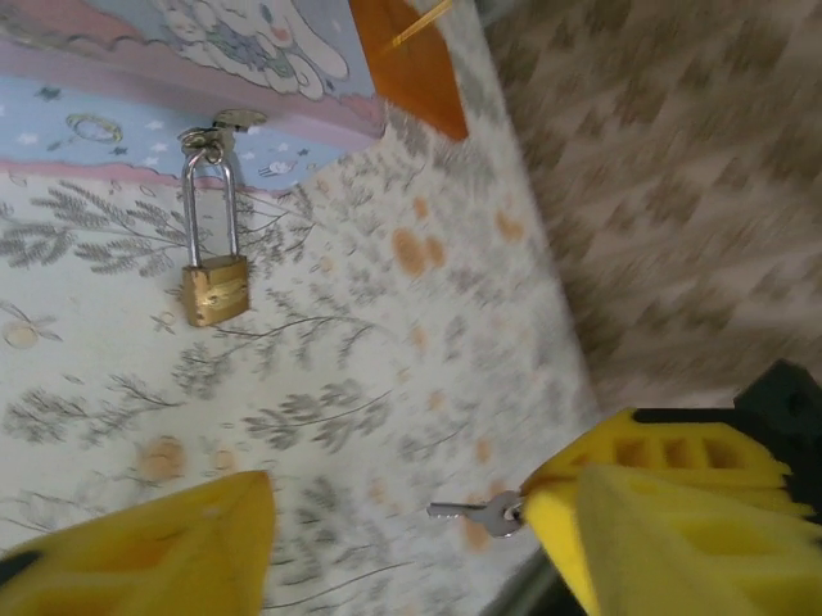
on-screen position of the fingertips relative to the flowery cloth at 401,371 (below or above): Below.
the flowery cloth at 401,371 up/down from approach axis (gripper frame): Down by 111 mm.
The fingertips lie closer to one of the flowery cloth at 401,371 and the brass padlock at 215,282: the brass padlock.
